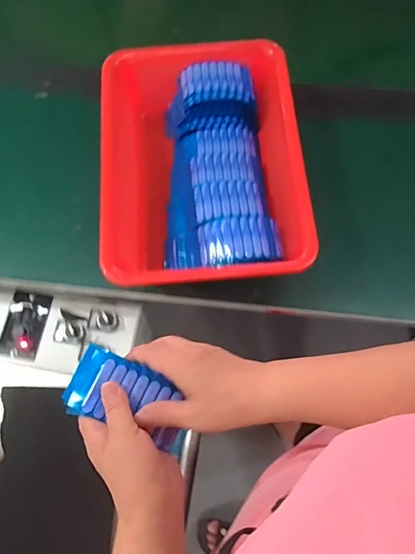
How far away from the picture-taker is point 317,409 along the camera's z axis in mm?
334

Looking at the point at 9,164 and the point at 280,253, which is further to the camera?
the point at 9,164

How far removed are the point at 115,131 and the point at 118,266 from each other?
20.6 cm

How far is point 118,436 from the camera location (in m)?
0.361

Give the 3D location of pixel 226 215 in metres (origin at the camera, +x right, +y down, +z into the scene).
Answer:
(0.025, -0.079, 0.567)

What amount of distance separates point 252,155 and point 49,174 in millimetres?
314

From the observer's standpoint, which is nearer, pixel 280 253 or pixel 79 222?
pixel 280 253

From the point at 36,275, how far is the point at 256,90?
43.0cm

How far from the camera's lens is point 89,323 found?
649mm

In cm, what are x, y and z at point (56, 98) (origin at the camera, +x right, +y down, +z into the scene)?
(-25.4, -29.9, 73.3)

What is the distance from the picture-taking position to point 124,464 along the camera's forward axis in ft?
1.156

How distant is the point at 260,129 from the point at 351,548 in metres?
0.588

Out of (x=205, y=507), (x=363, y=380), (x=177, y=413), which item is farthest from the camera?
(x=205, y=507)

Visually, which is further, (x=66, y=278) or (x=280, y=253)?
(x=66, y=278)

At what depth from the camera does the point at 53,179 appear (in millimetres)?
673

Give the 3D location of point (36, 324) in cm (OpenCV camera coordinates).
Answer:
(-25.8, 7.2, 65.9)

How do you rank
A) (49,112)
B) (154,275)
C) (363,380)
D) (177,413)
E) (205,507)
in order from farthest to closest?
(205,507), (49,112), (154,275), (177,413), (363,380)

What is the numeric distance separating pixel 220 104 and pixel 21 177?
0.327 metres

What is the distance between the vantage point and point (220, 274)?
1.742 ft

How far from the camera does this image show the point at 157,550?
1.081 ft

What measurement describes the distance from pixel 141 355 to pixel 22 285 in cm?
32.5

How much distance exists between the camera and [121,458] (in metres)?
0.354

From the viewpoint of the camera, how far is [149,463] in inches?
13.96
